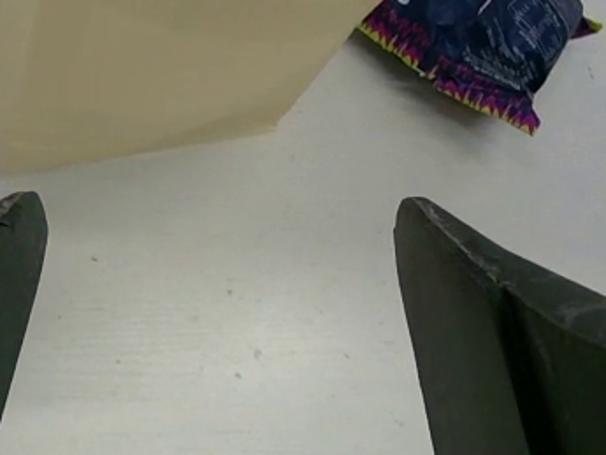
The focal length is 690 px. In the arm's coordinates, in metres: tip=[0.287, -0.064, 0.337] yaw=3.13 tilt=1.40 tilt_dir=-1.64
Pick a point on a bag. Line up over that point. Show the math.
Bag: at (123, 39)
Spot straight below the gripper: (61, 400)
Gap right in the picture: about -0.009 m, ignoring height (the point only appears right of the landing spot because of the viewpoint)
Gap up in the picture: about 0.134 m
Picture right, in the arm's axes = (cos(yaw), sin(yaw)) = (cos(3.13), sin(3.13)) = (-1.000, 0.012)
Picture up, in the arm's axes = (-sin(yaw), cos(yaw)) = (-0.012, -1.000)
Move = gap right * picture right + gap up * picture up = -0.009 * (-1.000, 0.012) + 0.134 * (-0.012, -1.000) = (0.007, -0.134) m
New position = tip + move = (0.287, -0.064) + (0.007, -0.134) = (0.294, -0.198) m
Length of the move = sqrt(0.007^2 + (-0.134)^2) = 0.134 m
Lined up already (within 0.02 m)? 0.134 >= 0.02, so no
